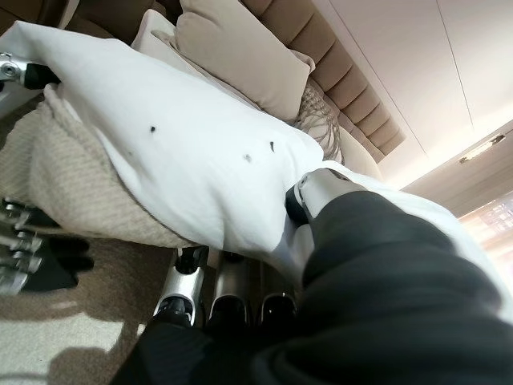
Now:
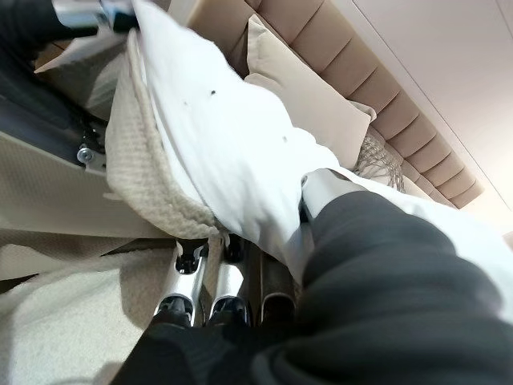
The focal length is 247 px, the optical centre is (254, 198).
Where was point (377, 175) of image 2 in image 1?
[316, 124]
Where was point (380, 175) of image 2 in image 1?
[319, 124]
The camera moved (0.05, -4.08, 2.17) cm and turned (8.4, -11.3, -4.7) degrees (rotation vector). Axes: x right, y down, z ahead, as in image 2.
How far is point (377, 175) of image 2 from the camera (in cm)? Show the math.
In image 1: (316, 124)
Lens distortion: small
With the camera's turn undone = (316, 124) rotated by (-8.4, 11.3, 4.7) degrees = (373, 166)
Shift in y = 166 - 175 = -9 px, too small to triangulate
Depth ≈ 121.2 cm
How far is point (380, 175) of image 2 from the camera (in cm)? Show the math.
In image 1: (319, 124)
Lens distortion: small
With the camera's turn undone = (319, 124) rotated by (-8.4, 11.3, 4.7) degrees = (376, 166)
Shift in y = 166 - 175 = -9 px, too small to triangulate
Depth ≈ 122.2 cm
